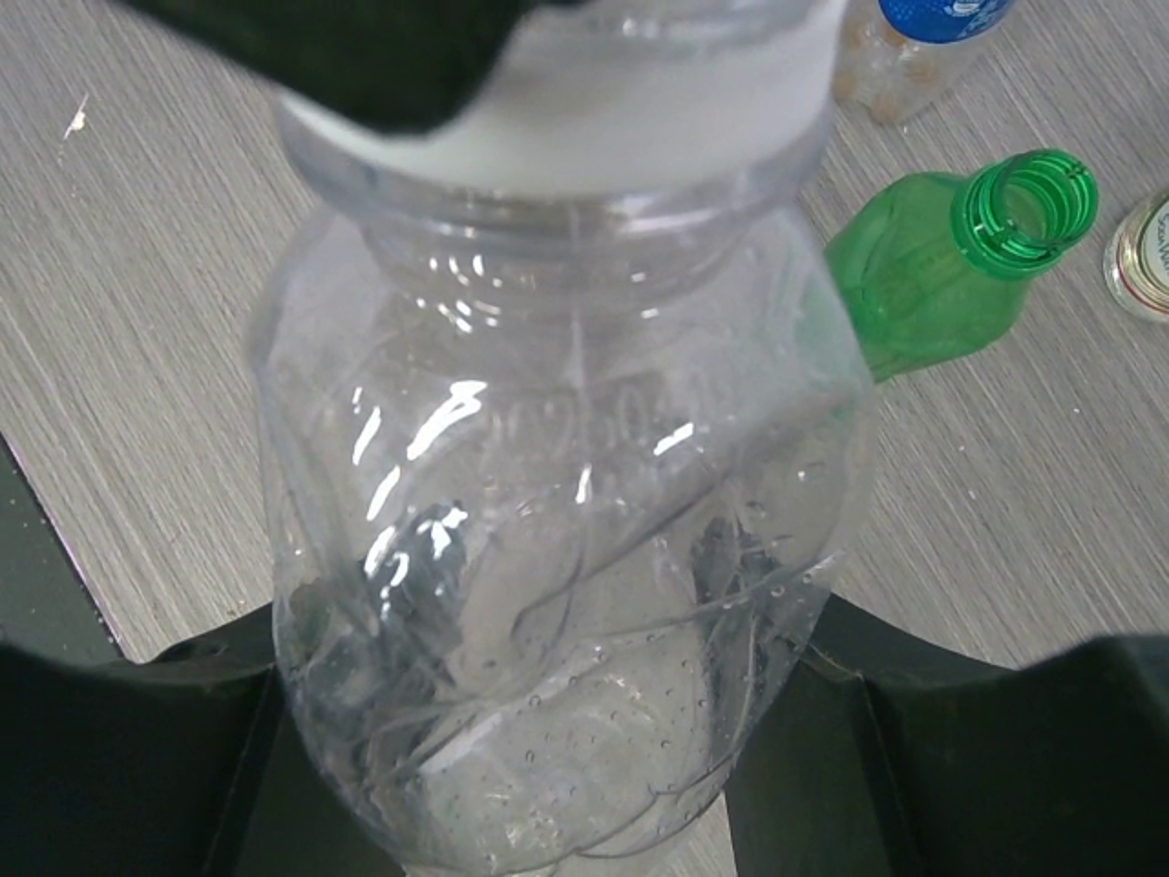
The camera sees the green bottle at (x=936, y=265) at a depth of 20.1 cm.
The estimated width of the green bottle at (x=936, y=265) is 5.2 cm.
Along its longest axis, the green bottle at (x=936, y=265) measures 7.5 cm.
